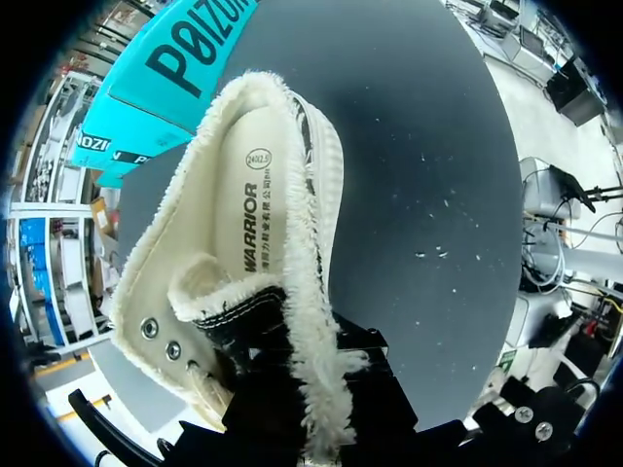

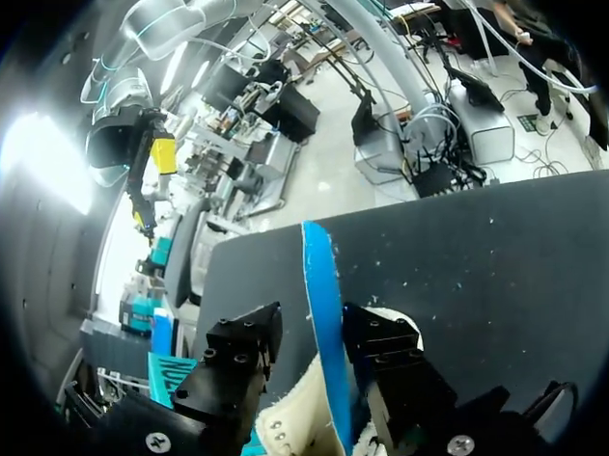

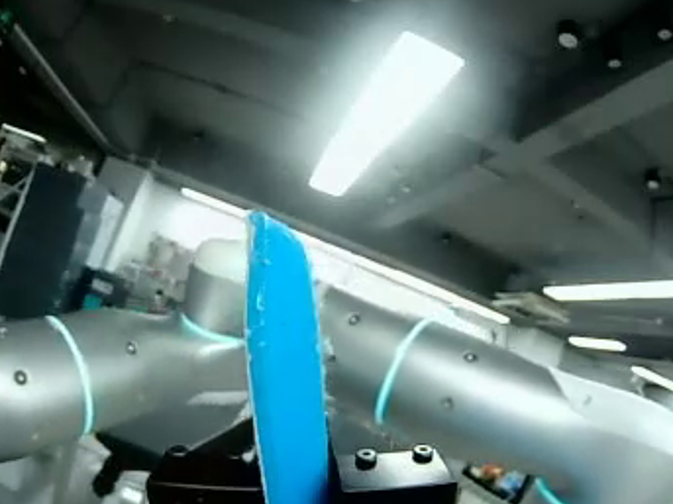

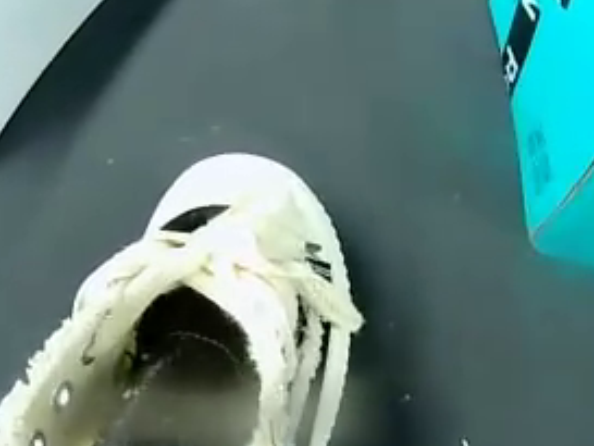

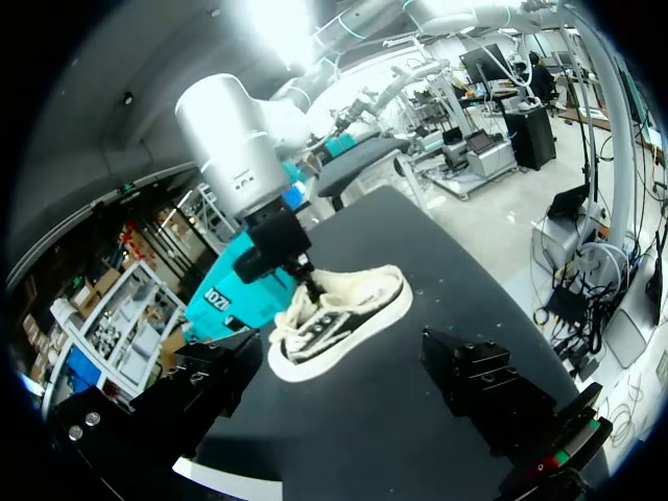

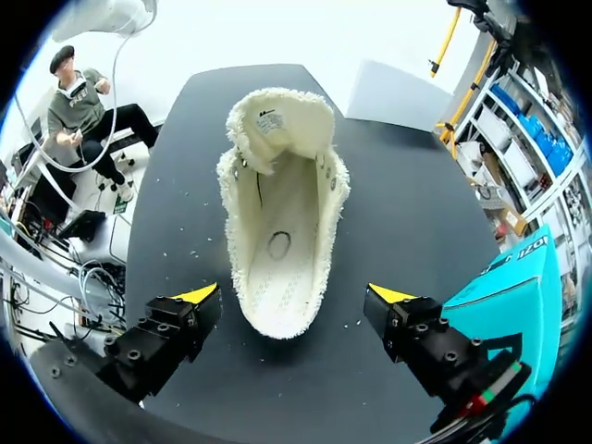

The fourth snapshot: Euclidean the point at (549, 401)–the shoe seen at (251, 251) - 16.7 cm.
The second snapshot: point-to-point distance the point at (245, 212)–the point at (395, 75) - 199.7 cm.
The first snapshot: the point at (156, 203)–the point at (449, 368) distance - 43.9 cm.
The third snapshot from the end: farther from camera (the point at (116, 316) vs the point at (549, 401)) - The point at (549, 401).
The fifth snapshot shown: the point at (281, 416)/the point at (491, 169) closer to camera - The point at (281, 416).
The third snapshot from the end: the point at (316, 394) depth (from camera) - 17.3 cm.
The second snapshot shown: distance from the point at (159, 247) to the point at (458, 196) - 280.3 cm.
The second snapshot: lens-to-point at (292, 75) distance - 316.2 cm.
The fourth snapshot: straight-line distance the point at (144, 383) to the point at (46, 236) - 16.8 cm.
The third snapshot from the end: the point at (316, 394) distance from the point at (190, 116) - 20.4 cm.
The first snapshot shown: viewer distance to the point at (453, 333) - 15.0 cm.
